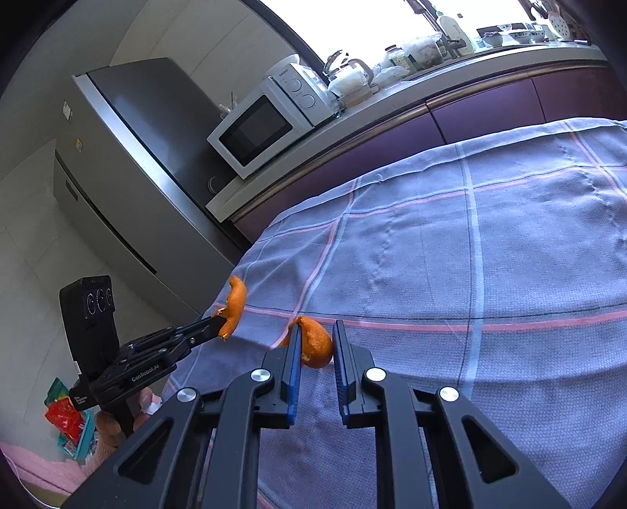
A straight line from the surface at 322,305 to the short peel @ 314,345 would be 0.116 metres long.
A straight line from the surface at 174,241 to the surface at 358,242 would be 0.802 metres long.
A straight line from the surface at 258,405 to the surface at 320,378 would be 0.109 metres long.
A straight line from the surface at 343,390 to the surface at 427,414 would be 0.030 metres long.
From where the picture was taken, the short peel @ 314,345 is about 0.111 metres away.
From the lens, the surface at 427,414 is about 0.061 metres away.
